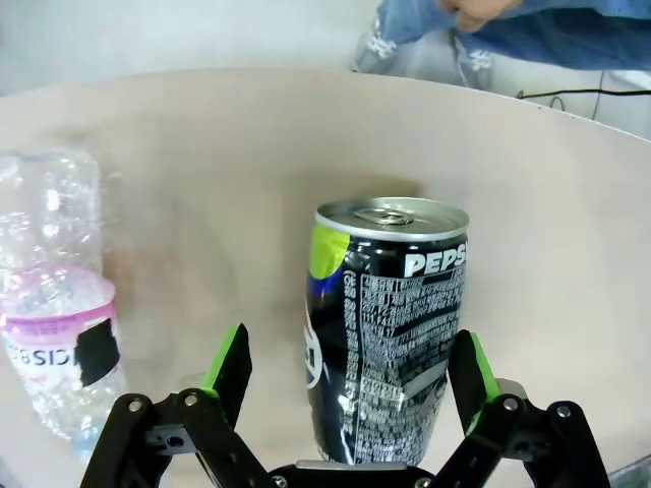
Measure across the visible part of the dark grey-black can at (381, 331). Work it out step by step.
True span ≈ 5.2 cm
Edge pixels: (307, 327), (456, 335)
Span in the image = √((456 − 307)² + (335 − 327)²) = 149 px
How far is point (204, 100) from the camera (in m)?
0.13
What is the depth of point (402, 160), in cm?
13.7
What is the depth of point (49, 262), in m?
0.11
